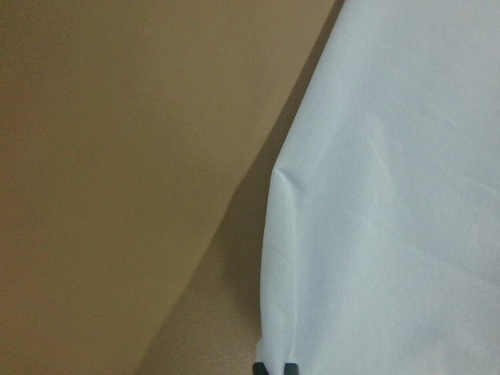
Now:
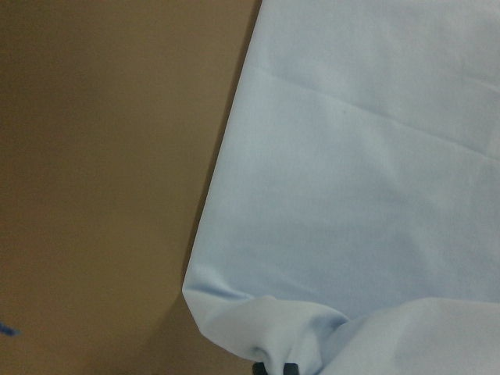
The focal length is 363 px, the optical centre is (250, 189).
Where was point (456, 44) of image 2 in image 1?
out of view
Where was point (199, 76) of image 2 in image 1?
out of view
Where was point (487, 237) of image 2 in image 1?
out of view
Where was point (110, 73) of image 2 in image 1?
out of view
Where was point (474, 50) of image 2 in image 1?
out of view
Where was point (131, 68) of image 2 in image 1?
out of view
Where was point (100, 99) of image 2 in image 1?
out of view
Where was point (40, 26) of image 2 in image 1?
out of view
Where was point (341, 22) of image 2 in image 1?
out of view
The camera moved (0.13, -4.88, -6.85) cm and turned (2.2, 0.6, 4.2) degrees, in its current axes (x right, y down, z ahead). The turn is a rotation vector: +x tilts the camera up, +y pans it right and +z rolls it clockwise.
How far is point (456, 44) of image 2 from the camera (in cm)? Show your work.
Same point in image 1: out of view, so can't triangulate
Depth by eye ≈ 31.8 cm
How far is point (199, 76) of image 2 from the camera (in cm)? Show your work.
Same point in image 1: out of view, so can't triangulate
Depth by eye ≈ 27.7 cm
